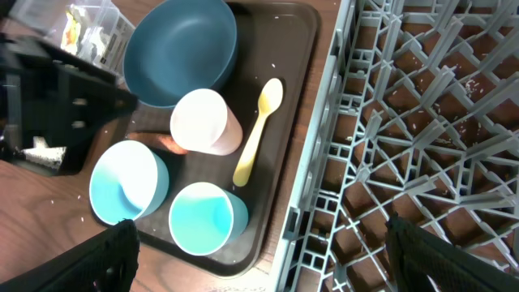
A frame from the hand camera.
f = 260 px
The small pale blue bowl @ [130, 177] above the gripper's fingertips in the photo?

Yes.

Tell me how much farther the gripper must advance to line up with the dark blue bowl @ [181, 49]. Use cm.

41.4 cm forward.

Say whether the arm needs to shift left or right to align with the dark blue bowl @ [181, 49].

Going by the photo, left.

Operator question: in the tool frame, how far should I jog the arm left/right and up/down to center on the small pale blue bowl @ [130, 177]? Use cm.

It's 20.4 cm left and 15.1 cm down in the gripper's frame.

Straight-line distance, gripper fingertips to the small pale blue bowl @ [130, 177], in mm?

I'd put it at 384 mm.

